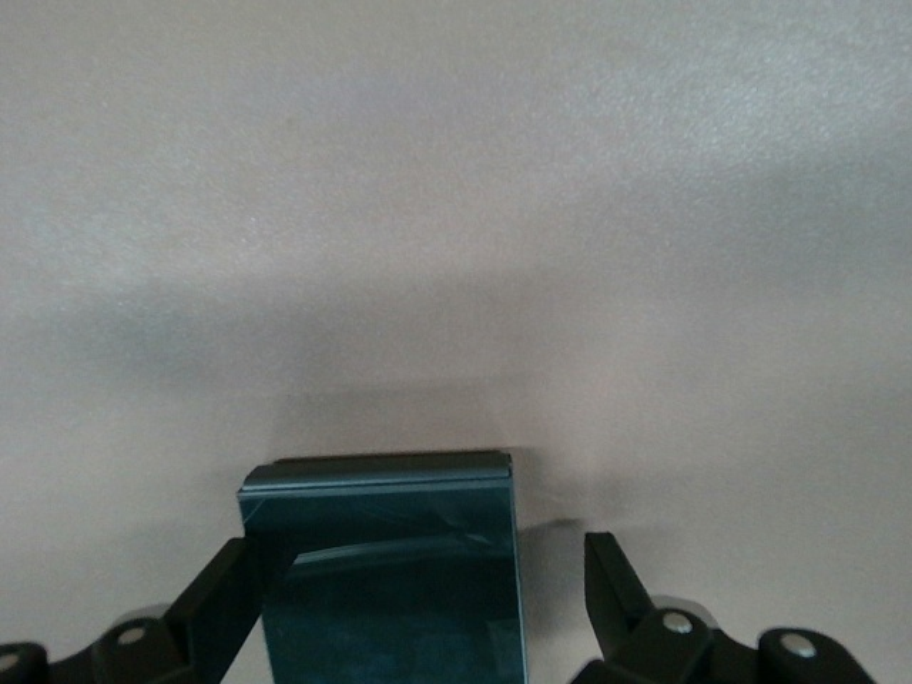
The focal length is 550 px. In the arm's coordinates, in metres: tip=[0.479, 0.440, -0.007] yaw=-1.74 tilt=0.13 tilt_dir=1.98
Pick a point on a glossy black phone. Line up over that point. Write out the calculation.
Glossy black phone: pixel (378, 570)
Spot straight below the gripper: (423, 545)
Gap right in the picture ≈ -0.008 m
Gap up in the picture ≈ 0.005 m, after correcting for the viewing angle (in raw pixels, the point is below the landing spot)
Picture right, in the arm's axes = (cos(yaw), sin(yaw)) = (cos(-1.74), sin(-1.74)) = (-0.168, -0.986)
Picture up, in the arm's axes = (-sin(yaw), cos(yaw)) = (0.986, -0.168)
Move = gap right × picture right + gap up × picture up = -0.008 × (-0.168, -0.986) + 0.005 × (0.986, -0.168) = (0.006, 0.007) m
New position = tip + move = (0.479, 0.440) + (0.006, 0.007) = (0.485, 0.447) m
Length of the move = √(0.006² + 0.007²) = 0.009 m
Lined up before moving (within 0.02 m)? 0.009 < 0.02, so yes
